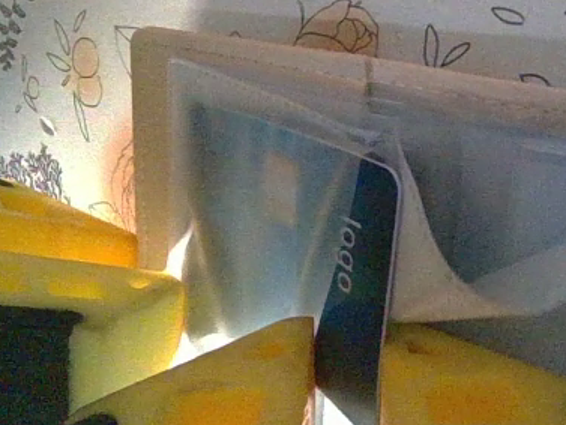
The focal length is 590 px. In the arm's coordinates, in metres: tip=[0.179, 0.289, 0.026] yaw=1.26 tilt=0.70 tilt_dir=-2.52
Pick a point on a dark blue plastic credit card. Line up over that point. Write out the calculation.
Dark blue plastic credit card: pixel (359, 269)
Where the gripper would land: (343, 349)
Gap right in the picture ≈ 0.005 m
Gap up in the picture ≈ 0.014 m
Picture right, in the arm's axes = (cos(yaw), sin(yaw)) = (cos(1.26), sin(1.26)) = (0.306, 0.952)
Picture up, in the arm's axes = (-sin(yaw), cos(yaw)) = (-0.952, 0.306)
Move = gap right × picture right + gap up × picture up = 0.005 × (0.306, 0.952) + 0.014 × (-0.952, 0.306) = (-0.012, 0.009) m
Goal = tip + move = (0.179, 0.289) + (-0.012, 0.009) = (0.167, 0.298) m
Distance to move = √((-0.012)² + 0.009²) = 0.015 m
Lined up to begin with (within 0.02 m)? 0.015 < 0.02, so yes
